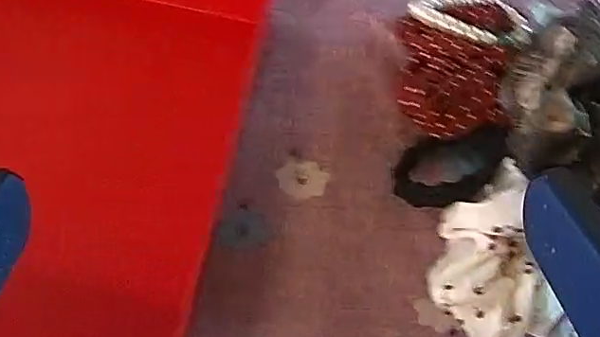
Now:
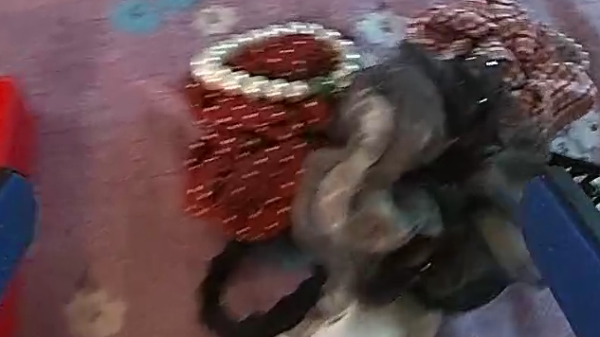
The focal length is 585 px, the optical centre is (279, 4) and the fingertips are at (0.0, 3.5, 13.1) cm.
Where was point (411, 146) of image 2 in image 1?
[583, 64]
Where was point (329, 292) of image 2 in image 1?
[505, 168]
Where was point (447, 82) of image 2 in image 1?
out of view
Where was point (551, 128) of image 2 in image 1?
out of view
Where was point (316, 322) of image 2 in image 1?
[491, 190]
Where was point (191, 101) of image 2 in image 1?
[404, 35]
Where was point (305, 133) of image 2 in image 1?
[493, 67]
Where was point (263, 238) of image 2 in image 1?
[450, 138]
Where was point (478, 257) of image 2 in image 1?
out of view
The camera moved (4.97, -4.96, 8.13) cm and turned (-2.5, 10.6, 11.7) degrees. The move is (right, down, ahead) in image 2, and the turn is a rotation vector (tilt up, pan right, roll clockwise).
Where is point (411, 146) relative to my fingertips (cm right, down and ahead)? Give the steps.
Same point in image 1: (583, 64)
Lens distortion: large, but it has little effect on this depth
Without the rotation = (583, 64) rotated by (2.5, -10.6, -11.7) degrees = (459, -13)
Parallax in y = -13 - 146 = -159 px
Pixels from centre = -13 - 4 = -17 px
Depth = (focal length * move down - pixels from centre * move ahead) / parallax = (585 * (-4.96) - (-17) * 8.13) / (-159) = (-2901.6 - (-138.21)) / (-159) = -2763.39 / (-159) = 17.4 cm
Right of the camera: about 4.1 cm
Down from the camera: about 4.4 cm
From the fingertips = (right, down, depth) - fingertips = (4.1, 4.4, 17.4) - (0.0, 3.5, 13.1) = (4.1, 0.9, 4.3) cm
Would the fingertips close on that exact spot? no
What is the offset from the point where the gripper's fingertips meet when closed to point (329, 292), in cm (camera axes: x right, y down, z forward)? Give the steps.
Same point in image 1: (505, 168)
Lens distortion: too large to triangulate
Depth by eye: about 18.6 cm
Right of the camera: about 1.7 cm
Down from the camera: about 10.1 cm
From the fingertips = (right, down, depth) - fingertips = (1.7, 10.1, 18.6) - (0.0, 3.5, 13.1) = (1.7, 6.6, 5.5) cm
Would the fingertips close on that exact spot? no
